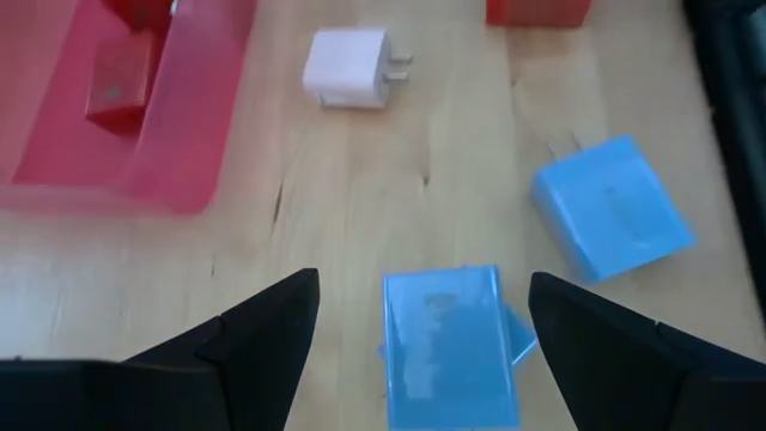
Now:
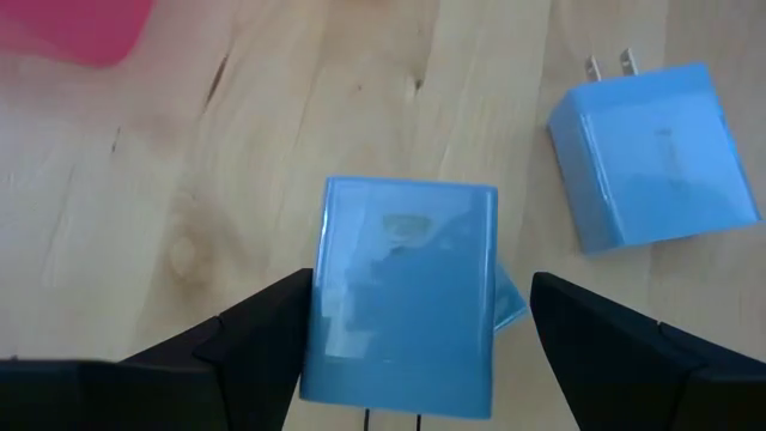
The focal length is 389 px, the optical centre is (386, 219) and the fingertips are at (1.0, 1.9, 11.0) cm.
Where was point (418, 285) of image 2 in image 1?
[454, 339]
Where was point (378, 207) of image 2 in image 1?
[418, 290]
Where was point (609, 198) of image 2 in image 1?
[582, 245]
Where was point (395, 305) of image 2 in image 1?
[442, 356]
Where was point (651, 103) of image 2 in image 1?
[598, 171]
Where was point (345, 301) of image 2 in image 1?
[409, 360]
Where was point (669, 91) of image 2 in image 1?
[609, 160]
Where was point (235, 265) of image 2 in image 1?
[318, 346]
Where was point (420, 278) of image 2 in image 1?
[455, 334]
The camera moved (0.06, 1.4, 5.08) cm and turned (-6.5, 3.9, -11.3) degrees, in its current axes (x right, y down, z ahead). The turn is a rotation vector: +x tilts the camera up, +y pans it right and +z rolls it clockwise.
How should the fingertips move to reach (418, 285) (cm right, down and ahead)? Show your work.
In image 1: (454, 339)
Lens distortion: small, but the point shifts too little to triangulate reliably
Estimated depth ≈ 9.2 cm
Right of the camera = (x - centre x) × depth / focal length = (418 - 386) × 9.2 / 389 = 0.8 cm
Down from the camera = (y - centre y) × depth / focal length = (285 - 219) × 9.2 / 389 = 1.6 cm
From the fingertips = (right, down, depth) - fingertips = (0.8, 1.6, 9.2) - (1.0, 1.9, 11.0) = (-0.2, -0.3, -1.8) cm
Is that point where the fingertips would close? yes
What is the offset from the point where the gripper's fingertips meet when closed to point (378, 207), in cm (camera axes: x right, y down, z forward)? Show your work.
In image 1: (418, 290)
Lens distortion: small
With the camera's turn undone = (418, 290) rotated by (6.5, -3.9, 11.3) degrees = (381, 247)
Parallax in y = 247 - 207 = 40 px
Pixels from centre = 247 - 219 = 28 px
Depth = (focal length × move down - pixels from centre × move ahead) / parallax = (389 × 1.4 - 28 × 5.08) / 40 = (544.6 - 142.24) / 40 = 402.36 / 40 = 10.1 cm
Right of the camera = (x - centre x) × depth / focal length = (378 - 386) × 10.1 / 389 = -0.2 cm
Down from the camera = (y - centre y) × depth / focal length = (207 - 219) × 10.1 / 389 = -0.3 cm
From the fingertips = (right, down, depth) - fingertips = (-0.2, -0.3, 10.1) - (1.0, 1.9, 11.0) = (-1.2, -2.2, -0.9) cm
Is that point where the fingertips would close? no
